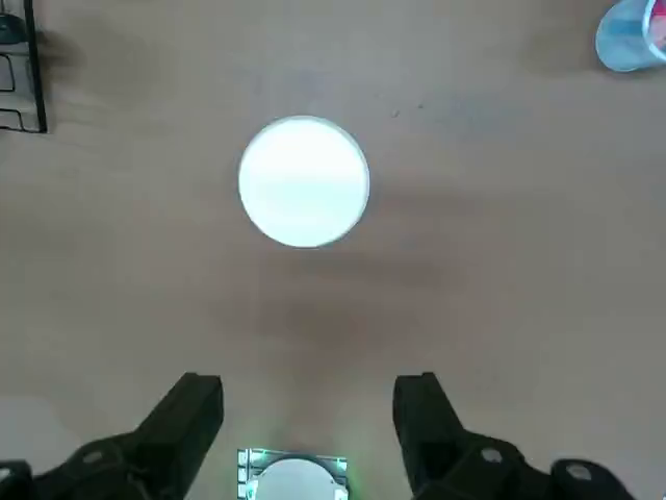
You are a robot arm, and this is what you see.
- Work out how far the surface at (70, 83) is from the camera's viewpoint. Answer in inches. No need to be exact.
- 21 in
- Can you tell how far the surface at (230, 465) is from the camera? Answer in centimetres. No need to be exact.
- 74 cm
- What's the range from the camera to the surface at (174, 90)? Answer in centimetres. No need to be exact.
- 54 cm
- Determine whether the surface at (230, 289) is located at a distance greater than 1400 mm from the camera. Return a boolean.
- false
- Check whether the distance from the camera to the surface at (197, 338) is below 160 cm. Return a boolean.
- true
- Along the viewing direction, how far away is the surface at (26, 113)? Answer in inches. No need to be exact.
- 22 in
